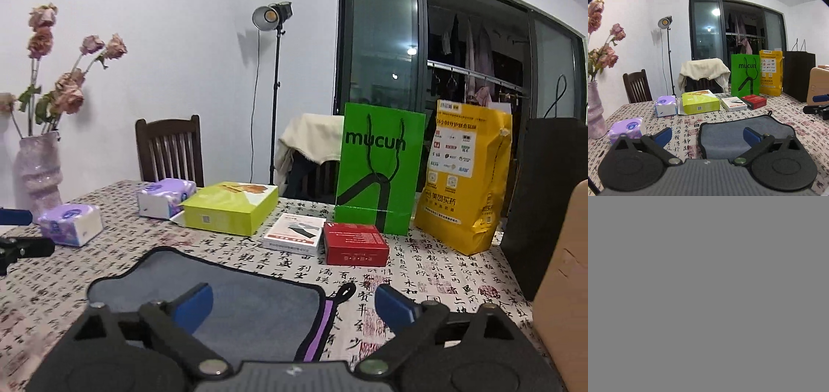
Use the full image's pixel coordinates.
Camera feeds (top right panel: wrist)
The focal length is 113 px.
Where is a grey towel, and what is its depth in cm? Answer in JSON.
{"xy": [740, 132], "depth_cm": 33.3}
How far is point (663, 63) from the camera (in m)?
1.65
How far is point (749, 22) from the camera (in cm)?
286.0
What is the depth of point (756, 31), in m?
3.00
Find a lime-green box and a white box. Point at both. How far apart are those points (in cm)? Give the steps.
Lime-green box: pixel (700, 101), depth ≈ 51.7 cm
White box: pixel (733, 104), depth ≈ 54.8 cm
Gap in the image plane ≈ 16.1 cm
Depth gap = 54.8 - 51.7 = 3.1 cm
Distance = √(gap in the image plane² + depth gap²) = √(16.1² + 3.1²) = 16.4 cm
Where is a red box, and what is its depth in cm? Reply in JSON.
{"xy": [753, 101], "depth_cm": 52.7}
